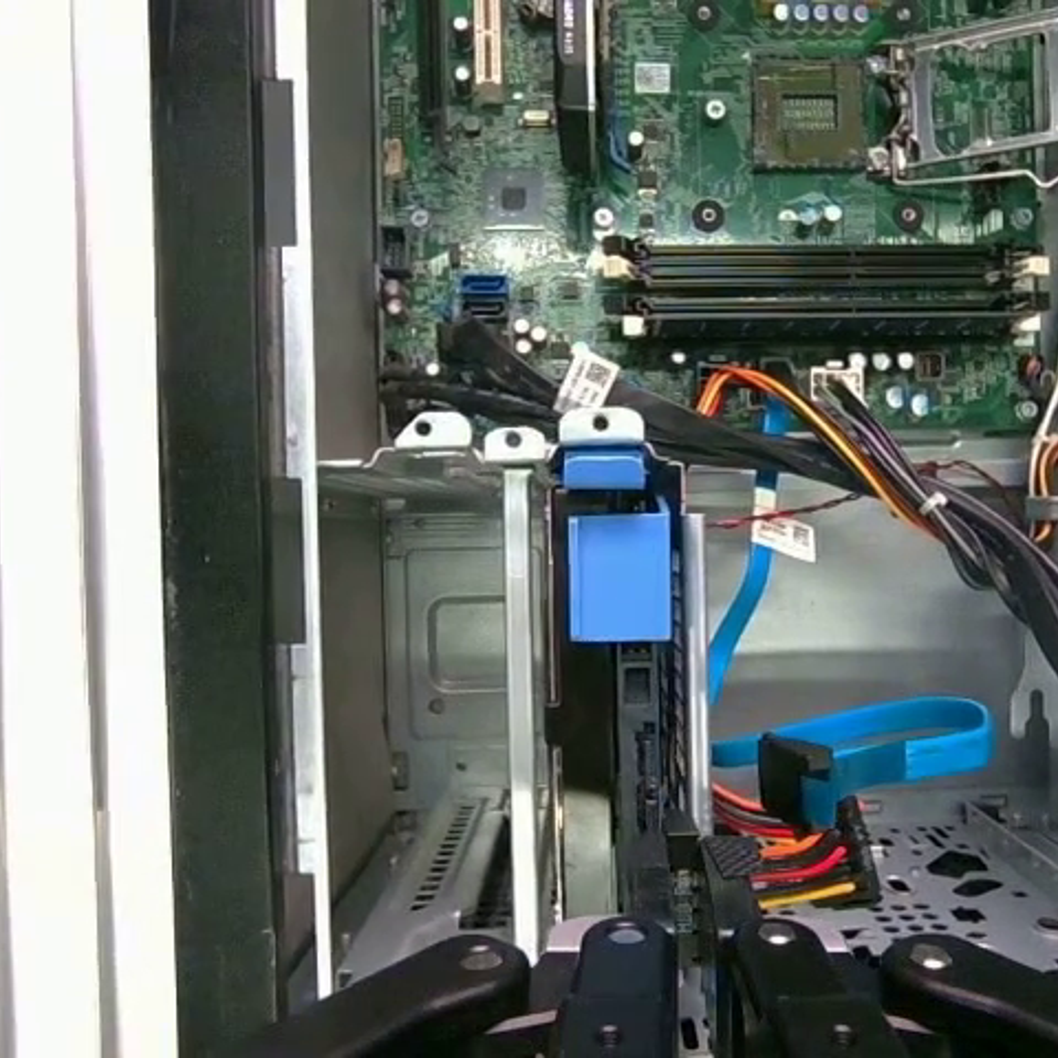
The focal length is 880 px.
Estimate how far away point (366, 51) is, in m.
0.31
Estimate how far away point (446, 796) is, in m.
0.33
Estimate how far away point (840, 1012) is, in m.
0.09
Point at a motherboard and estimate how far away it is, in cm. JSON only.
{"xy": [646, 186], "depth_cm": 31.9}
